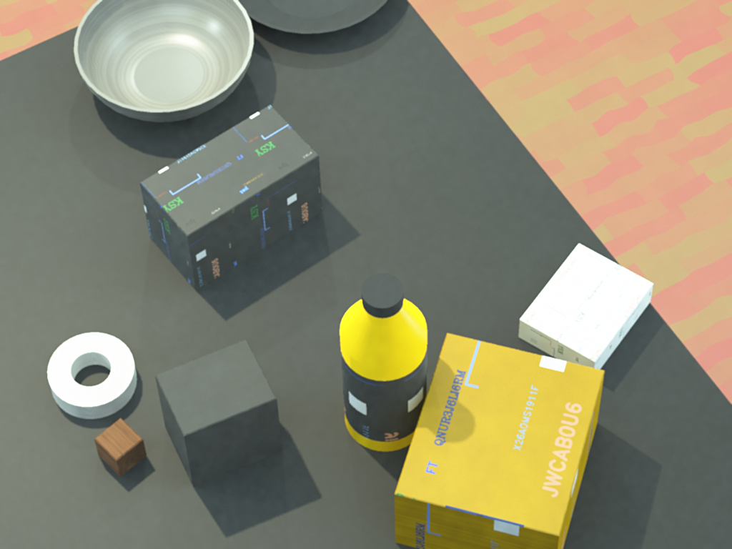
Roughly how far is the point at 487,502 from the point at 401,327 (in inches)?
5.47

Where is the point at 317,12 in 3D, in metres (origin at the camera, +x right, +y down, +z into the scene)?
(-0.043, -0.231, 1.862)

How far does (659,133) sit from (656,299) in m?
0.265

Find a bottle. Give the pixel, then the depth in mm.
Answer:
(383,365), 1515 mm

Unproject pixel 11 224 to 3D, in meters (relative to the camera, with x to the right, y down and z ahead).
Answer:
(-0.294, -0.041, 1.744)

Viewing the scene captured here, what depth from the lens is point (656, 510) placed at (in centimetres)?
158.4

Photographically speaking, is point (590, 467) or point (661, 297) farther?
point (661, 297)

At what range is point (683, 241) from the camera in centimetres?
271.0

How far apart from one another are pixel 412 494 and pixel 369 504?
9.0cm

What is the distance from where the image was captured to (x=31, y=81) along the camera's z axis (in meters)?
1.830

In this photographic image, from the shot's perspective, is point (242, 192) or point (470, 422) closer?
point (470, 422)

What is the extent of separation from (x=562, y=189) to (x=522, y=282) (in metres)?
1.073

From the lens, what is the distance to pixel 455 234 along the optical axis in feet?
5.676

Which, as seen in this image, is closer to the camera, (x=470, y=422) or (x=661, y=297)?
(x=470, y=422)

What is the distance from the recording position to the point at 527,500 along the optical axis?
1.504m

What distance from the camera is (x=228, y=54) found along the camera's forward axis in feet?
5.988

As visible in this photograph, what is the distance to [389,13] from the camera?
6.118 feet

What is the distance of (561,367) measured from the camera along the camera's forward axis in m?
1.566
